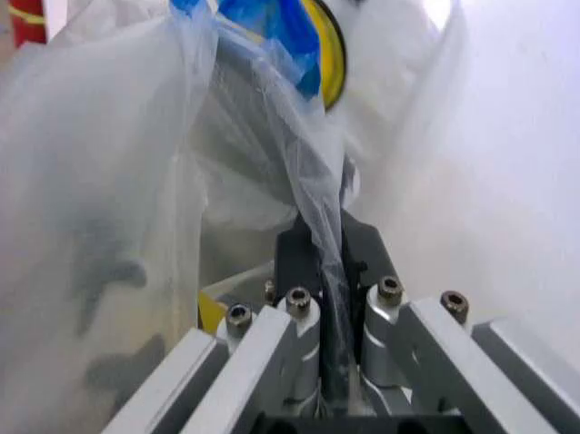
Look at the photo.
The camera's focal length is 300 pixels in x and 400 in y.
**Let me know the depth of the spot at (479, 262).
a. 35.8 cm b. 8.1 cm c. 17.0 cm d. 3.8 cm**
a

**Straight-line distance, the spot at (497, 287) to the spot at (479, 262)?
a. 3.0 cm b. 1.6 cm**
a

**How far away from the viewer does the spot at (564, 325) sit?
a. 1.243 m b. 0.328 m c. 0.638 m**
b

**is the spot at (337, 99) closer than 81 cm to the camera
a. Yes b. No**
a

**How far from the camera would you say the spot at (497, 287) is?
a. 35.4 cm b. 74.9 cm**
a

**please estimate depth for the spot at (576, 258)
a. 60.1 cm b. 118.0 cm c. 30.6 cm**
c

